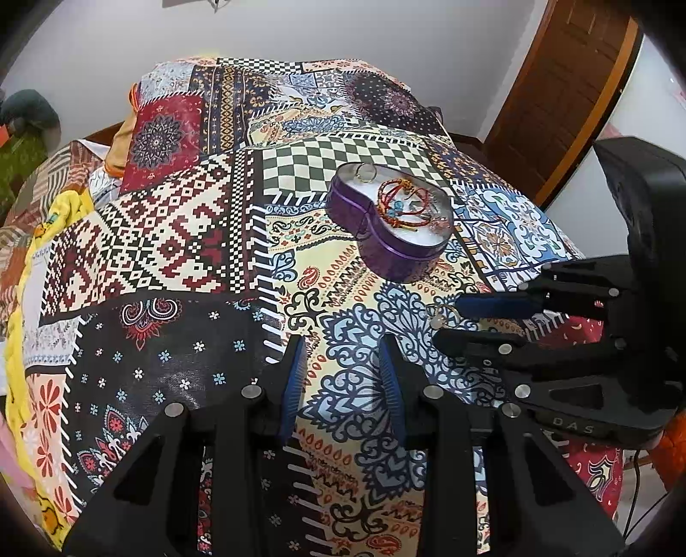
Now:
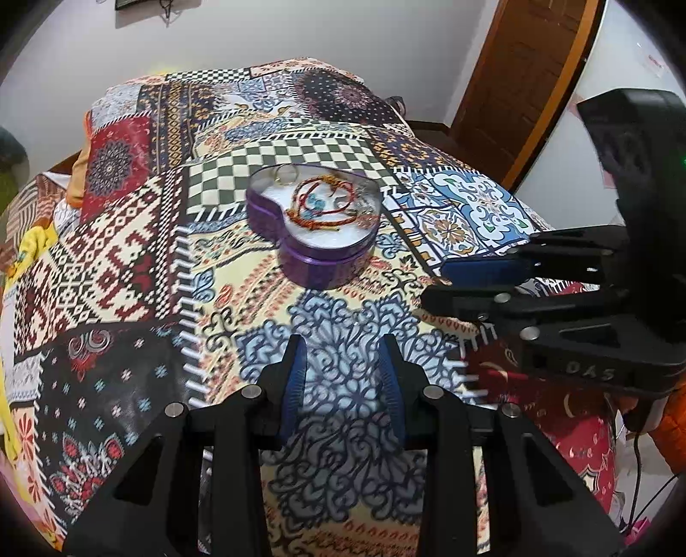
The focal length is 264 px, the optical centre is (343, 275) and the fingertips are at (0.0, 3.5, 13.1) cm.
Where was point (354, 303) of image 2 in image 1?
[427, 298]
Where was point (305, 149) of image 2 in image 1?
[372, 151]
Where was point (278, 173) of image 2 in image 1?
[358, 170]
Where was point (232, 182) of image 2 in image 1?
[307, 171]
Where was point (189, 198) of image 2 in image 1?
[264, 180]
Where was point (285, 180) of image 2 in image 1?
[364, 177]
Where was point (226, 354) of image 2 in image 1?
[310, 333]
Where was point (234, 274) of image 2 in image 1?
[317, 258]
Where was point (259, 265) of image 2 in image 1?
[343, 253]
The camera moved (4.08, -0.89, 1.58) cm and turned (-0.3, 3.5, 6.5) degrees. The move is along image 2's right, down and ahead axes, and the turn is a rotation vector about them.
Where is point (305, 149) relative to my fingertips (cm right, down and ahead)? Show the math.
Match in image 1: (372, 151)
Lens distortion: too large to triangulate
Depth ≈ 25.8 cm
Right of the camera ≈ -4.1 cm
Down from the camera ≈ -13.5 cm
From the fingertips = (right, down, depth) − fingertips = (-4.1, -13.5, 25.8) − (0.0, 3.5, 13.1) = (-4.1, -17.0, 12.7) cm
Between the fingers? no
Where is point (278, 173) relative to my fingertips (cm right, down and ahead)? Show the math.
Match in image 1: (358, 170)
Lens distortion: too large to triangulate
Depth ≈ 18.7 cm
Right of the camera ≈ -5.0 cm
Down from the camera ≈ -7.9 cm
From the fingertips = (right, down, depth) − fingertips = (-5.0, -7.9, 18.7) − (0.0, 3.5, 13.1) = (-5.0, -11.4, 5.6) cm
Between the fingers? no
